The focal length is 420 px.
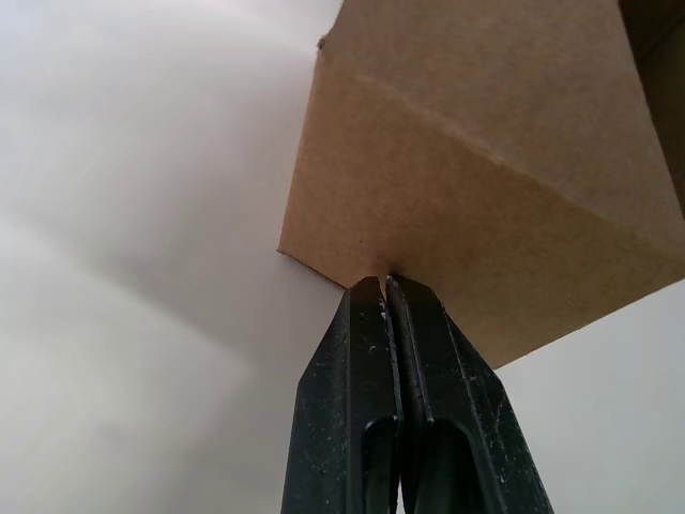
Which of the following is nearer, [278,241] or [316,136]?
[316,136]

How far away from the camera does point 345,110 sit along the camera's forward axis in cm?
6.7

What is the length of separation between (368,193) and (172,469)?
6.8cm

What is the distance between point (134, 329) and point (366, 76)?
0.253 ft

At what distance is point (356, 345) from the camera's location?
65 mm

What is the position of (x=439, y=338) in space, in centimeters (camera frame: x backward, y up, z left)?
(-6.8, -1.3, -1.5)

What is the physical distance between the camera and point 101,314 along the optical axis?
9.7 cm

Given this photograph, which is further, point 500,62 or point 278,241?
point 278,241

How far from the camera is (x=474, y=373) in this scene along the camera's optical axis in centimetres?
6.4

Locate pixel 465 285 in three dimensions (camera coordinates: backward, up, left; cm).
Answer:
(-8.7, -0.6, -2.5)

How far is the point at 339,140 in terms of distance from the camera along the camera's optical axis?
7.3 centimetres

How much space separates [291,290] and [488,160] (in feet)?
0.21

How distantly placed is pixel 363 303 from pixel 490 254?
25 millimetres

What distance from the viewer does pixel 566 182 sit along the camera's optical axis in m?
0.06

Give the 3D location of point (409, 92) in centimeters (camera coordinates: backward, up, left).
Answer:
(-6.3, 2.5, -1.0)

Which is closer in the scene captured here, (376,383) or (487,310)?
(376,383)

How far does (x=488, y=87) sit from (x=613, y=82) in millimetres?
29

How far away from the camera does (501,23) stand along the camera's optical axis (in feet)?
0.25

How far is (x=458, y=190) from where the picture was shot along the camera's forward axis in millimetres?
70

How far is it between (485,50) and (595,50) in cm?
2.7

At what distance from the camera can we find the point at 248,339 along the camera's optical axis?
3.98 inches
